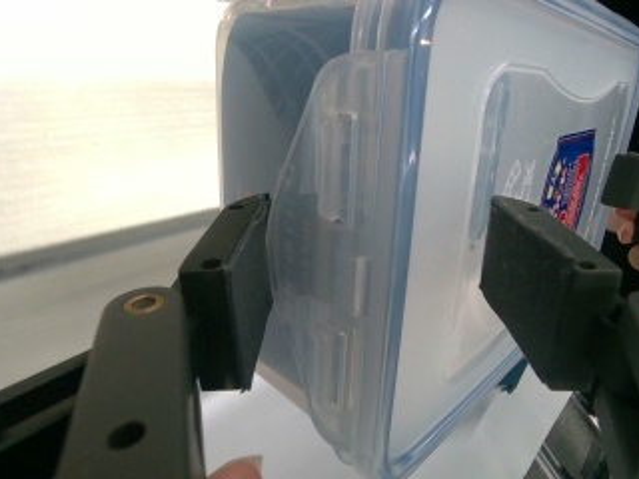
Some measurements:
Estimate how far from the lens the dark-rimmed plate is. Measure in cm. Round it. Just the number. Not in this picture
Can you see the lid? Yes
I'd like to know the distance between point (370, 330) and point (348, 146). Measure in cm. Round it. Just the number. 4
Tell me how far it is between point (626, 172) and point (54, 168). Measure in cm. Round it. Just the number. 40
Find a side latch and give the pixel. (328, 248)
